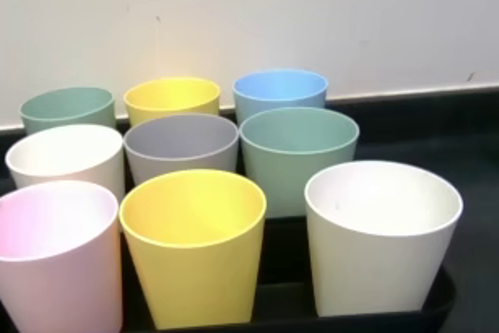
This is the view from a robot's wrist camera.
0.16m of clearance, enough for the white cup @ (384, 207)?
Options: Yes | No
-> Yes
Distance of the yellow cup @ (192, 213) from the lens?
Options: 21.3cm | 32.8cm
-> 32.8cm
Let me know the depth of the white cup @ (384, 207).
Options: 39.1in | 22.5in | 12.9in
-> 12.9in
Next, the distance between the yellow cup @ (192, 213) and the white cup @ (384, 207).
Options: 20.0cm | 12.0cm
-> 12.0cm
